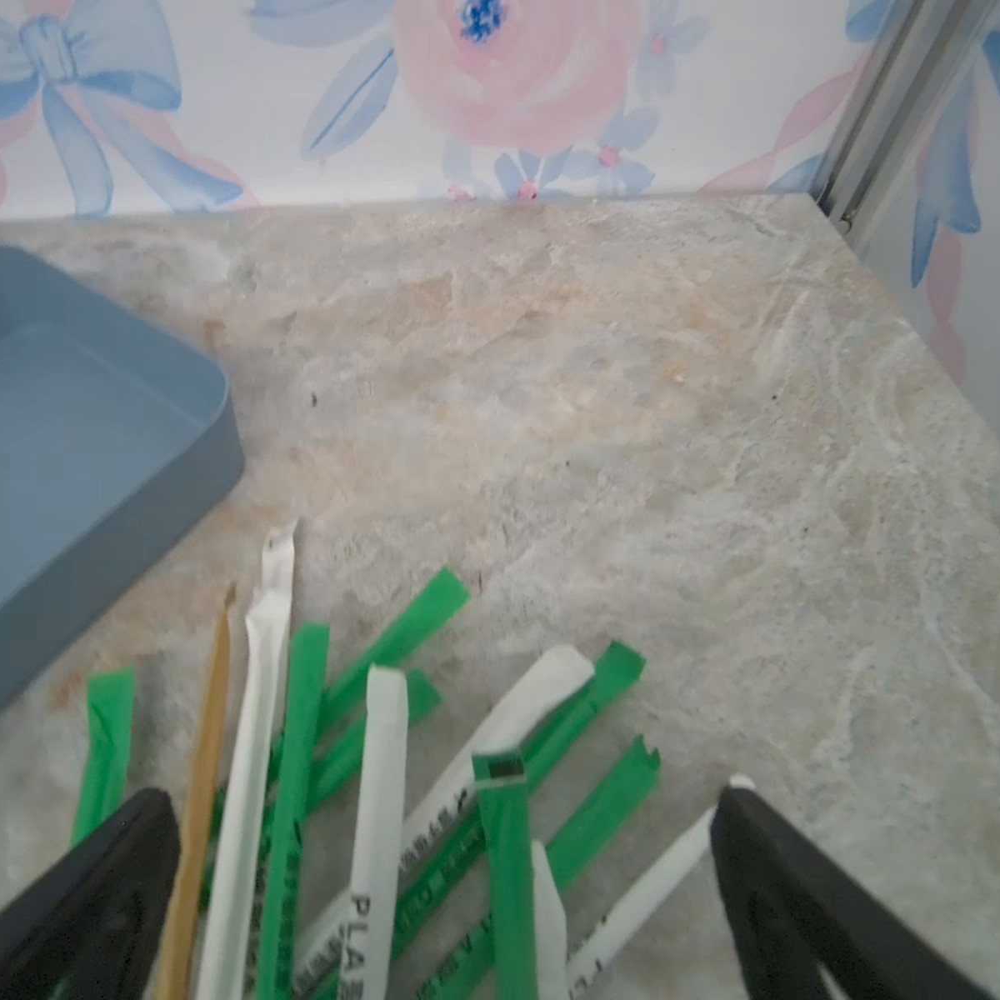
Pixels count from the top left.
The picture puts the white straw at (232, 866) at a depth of sixteen centimetres.
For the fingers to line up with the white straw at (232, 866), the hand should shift six centimetres left.
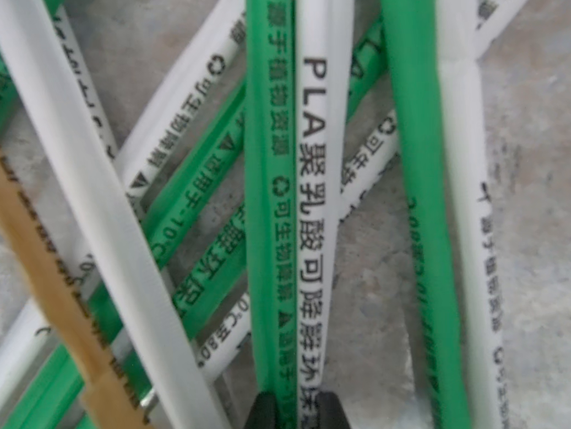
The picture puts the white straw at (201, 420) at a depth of nine centimetres.
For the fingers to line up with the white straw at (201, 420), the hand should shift three centimetres left.
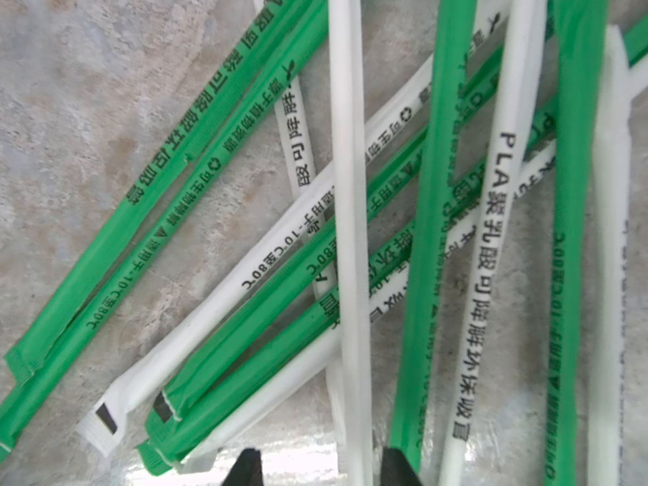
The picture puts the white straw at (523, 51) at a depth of ten centimetres.
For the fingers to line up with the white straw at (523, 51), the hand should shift five centimetres right.
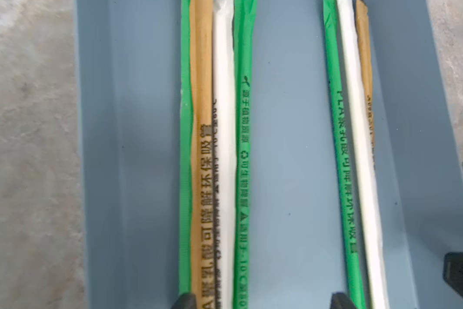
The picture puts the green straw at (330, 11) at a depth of nineteen centimetres.
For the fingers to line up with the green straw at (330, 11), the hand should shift four centimetres right.
